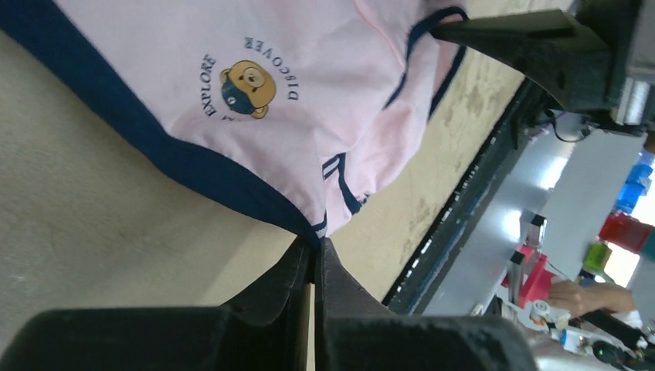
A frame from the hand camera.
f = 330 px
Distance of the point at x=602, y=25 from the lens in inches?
5.2 inches
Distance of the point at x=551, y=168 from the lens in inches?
30.2 inches
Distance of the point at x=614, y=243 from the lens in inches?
86.7 inches
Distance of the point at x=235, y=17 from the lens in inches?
5.0 inches
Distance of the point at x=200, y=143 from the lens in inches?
5.0 inches
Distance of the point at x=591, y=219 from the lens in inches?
88.7 inches
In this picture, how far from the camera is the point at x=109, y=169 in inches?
4.7 inches
